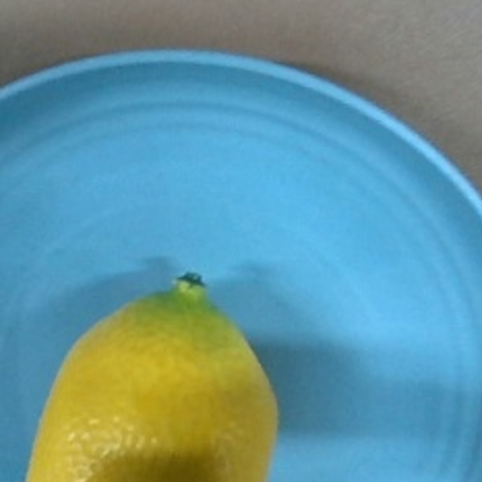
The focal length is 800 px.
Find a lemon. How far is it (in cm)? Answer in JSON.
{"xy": [147, 470], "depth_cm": 17.6}
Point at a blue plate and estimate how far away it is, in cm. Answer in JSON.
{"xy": [110, 174], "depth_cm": 21.7}
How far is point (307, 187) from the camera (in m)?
0.215
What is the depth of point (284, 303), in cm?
22.5
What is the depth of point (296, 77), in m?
0.189
